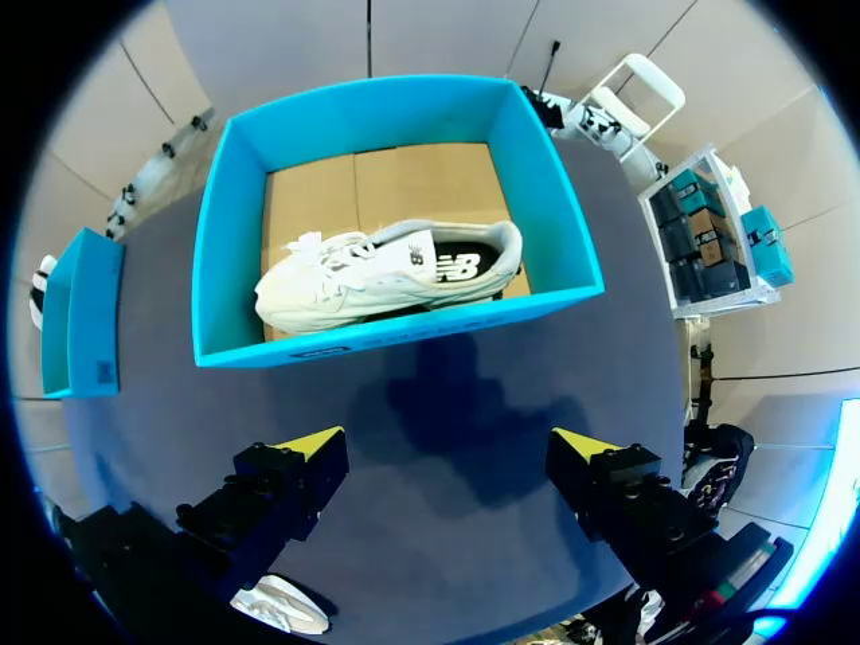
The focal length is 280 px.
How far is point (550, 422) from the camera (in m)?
0.354
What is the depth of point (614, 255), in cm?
40.7
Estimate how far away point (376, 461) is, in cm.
31.4
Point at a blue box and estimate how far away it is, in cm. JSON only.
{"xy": [395, 110], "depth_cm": 28.5}
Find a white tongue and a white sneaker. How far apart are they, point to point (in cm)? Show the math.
White tongue: at (410, 254), depth ≈ 24.4 cm
White sneaker: at (339, 281), depth ≈ 23.8 cm
Gap in the image plane ≈ 6.8 cm
Depth gap = 24.4 - 23.8 = 0.6 cm
Distance = sqrt(gap in the image plane^2 + depth gap^2) = sqrt(6.8^2 + 0.6^2) = 6.8 cm
